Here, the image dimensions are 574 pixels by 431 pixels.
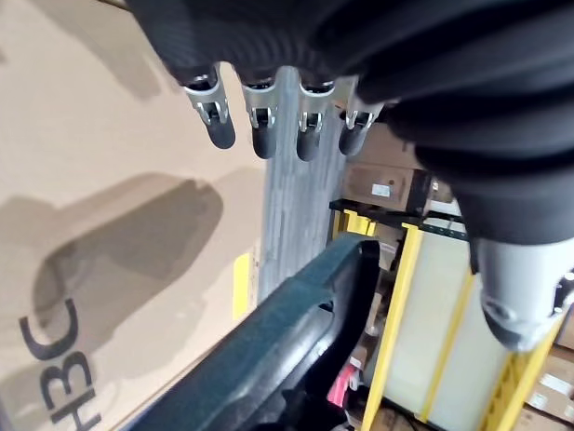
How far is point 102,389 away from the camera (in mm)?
295

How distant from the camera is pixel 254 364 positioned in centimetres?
9.8

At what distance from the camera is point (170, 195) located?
318 millimetres

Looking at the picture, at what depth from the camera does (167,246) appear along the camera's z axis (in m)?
0.331

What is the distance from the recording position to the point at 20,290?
8.63 inches

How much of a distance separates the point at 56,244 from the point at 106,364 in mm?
144

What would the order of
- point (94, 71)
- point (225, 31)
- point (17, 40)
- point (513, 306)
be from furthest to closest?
point (94, 71)
point (17, 40)
point (513, 306)
point (225, 31)

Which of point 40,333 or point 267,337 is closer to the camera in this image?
point 267,337

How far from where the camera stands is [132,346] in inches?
12.48

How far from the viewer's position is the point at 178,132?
30.7 cm

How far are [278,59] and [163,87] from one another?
250 mm

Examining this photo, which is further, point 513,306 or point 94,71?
point 94,71

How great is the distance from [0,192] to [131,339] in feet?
0.631

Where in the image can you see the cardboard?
(97,178)

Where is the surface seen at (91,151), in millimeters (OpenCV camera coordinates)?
(-159, -52, 241)

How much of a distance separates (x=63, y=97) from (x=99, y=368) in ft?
0.828

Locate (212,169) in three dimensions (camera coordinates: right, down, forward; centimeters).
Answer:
(-9.2, -5.6, 36.3)

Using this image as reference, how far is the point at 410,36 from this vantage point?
0.172 feet
